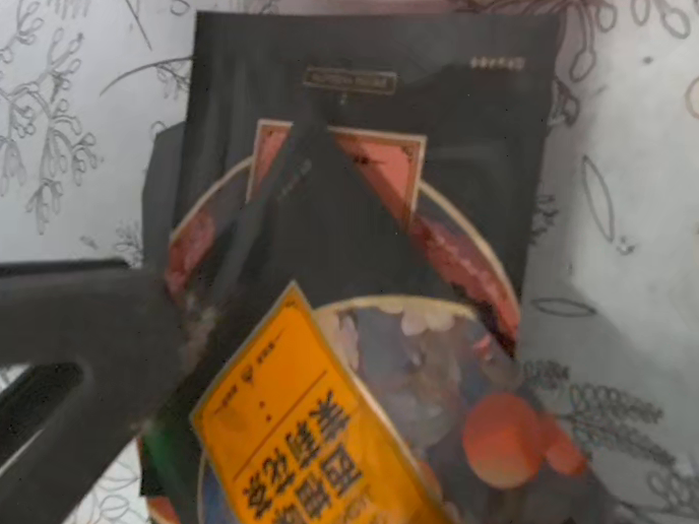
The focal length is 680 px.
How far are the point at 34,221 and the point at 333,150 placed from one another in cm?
13.1

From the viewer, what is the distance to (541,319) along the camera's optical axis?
0.397ft

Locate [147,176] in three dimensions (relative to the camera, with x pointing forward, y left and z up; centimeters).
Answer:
(17.4, 5.0, 2.1)

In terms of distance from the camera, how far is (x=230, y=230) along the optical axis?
0.127 metres

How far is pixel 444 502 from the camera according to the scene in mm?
103

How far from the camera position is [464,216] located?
0.111 metres

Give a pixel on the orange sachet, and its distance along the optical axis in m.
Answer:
[311,462], 0.115 m

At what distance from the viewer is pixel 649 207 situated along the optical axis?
109 millimetres

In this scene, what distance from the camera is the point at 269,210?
4.79 inches

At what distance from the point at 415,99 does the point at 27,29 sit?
0.154 meters

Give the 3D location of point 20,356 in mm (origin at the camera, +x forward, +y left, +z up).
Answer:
(103, 46, -12)

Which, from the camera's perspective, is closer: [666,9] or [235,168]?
[666,9]

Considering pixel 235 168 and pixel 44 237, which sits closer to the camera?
pixel 235 168

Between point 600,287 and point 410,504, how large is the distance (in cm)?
4.6

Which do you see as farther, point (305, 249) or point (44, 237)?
point (44, 237)

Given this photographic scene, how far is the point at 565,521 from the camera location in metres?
0.099

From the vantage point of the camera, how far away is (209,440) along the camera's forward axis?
13.0cm

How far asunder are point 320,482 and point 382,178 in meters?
0.047
